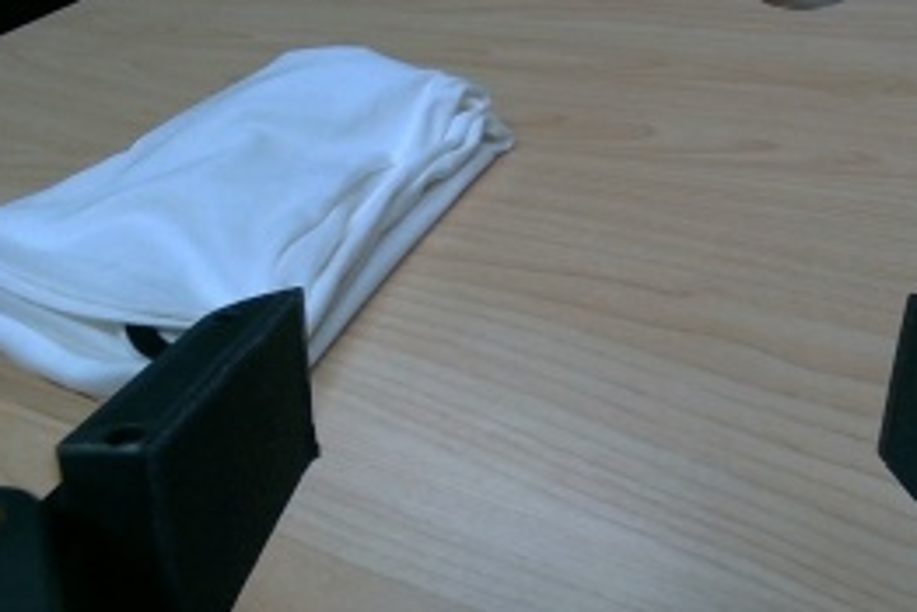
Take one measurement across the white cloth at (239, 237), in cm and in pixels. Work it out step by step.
True size ≈ 20.0 cm
Edges: (7, 356), (493, 108)
Size in pixels = √((493 − 7)² + (356 − 108)²) = 546 px
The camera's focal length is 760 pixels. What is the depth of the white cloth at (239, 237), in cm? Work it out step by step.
Depth = focal length × true size ÷ size in pixels = 760 × 20.0 ÷ 546 = 27.8 cm
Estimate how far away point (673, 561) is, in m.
0.170
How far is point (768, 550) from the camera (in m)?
0.168
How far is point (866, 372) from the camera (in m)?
0.204
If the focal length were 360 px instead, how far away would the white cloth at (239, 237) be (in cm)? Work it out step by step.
Depth = focal length × true size ÷ size in pixels = 360 × 20.0 ÷ 546 = 13.2 cm
